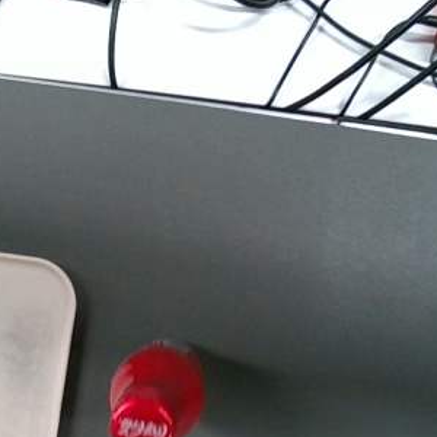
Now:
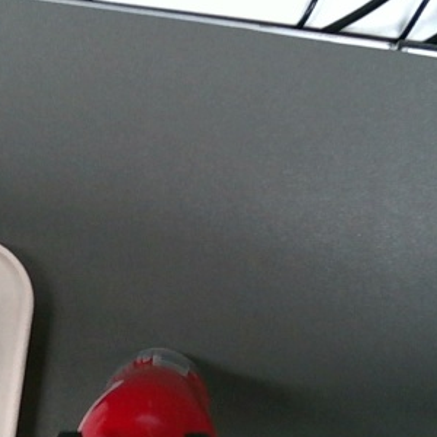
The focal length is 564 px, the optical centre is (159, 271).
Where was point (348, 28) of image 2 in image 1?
[302, 108]
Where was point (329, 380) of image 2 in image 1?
[290, 362]
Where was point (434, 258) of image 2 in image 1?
[365, 273]
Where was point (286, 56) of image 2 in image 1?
[257, 128]
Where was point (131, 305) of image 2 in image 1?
[146, 307]
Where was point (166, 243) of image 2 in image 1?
[171, 263]
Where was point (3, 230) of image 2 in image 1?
[53, 253]
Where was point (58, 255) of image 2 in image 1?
[93, 271]
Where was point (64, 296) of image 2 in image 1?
[97, 301]
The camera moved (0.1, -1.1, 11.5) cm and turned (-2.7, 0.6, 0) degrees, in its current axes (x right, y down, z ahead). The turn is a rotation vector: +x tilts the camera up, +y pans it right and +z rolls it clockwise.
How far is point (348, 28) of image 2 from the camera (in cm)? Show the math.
In image 1: (302, 108)
Lens distortion: small
Without the rotation = (302, 108) rotated by (2.7, -0.6, 0) degrees = (298, 79)
Shift in y = 79 − 28 = 51 px
Pixels from centre = 79 − 271 = -192 px
Depth = (focal length × move down − pixels from centre × move ahead) / shift = (564 × (-1.1) − (-192) × 11.5) / 51 = (-620.4 − (-2208)) / 51 = 1587.6 / 51 = 31.1 cm
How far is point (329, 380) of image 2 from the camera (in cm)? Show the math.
In image 1: (290, 362)
Lens distortion: small
Without the rotation = (290, 362) rotated by (2.7, -0.6, 0) degrees = (283, 335)
Shift in x = 283 − 329 = -46 px
Pixels from centre = 283 − 159 = 124 px
Depth = (focal length × move right − pixels from centre × move ahead) / shift = (564 × 0.1 − 124 × 11.5) / (-46) = (56.4 − 1426) / (-46) = -1369.6 / (-46) = 29.8 cm
